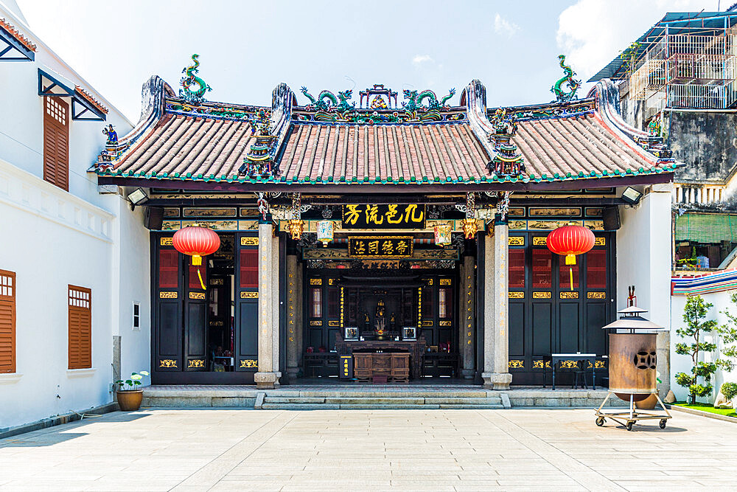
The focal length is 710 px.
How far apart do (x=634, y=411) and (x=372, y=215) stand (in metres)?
6.24

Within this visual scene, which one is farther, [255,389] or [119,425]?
[255,389]

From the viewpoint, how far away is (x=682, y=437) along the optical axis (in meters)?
9.52

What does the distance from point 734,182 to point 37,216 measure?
19132 mm

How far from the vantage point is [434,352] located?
59.3ft

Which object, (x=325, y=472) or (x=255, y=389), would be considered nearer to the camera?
(x=325, y=472)

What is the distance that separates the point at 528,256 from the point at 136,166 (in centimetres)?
793

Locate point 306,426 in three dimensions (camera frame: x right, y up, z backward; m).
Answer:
(-0.94, -2.72, -10.74)

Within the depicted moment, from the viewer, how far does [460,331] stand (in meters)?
17.7

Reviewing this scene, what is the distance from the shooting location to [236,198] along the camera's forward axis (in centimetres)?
1461

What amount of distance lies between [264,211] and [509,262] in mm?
5093

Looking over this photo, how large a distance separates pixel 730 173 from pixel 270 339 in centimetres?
1547

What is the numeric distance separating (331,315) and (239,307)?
4.04m

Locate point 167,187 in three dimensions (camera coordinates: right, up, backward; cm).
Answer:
(-373, 108, -1326)

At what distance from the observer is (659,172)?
1288cm

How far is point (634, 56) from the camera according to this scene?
93.8 ft

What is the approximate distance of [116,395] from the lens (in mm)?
13008

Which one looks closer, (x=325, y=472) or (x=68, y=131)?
(x=325, y=472)

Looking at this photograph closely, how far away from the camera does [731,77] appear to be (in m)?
26.1

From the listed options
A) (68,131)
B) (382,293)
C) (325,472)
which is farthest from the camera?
(382,293)

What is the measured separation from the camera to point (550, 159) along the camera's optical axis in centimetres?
1416

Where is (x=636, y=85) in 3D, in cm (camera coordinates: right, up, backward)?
(1049, 629, -2792)

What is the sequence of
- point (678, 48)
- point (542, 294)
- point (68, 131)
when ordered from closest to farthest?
point (68, 131)
point (542, 294)
point (678, 48)
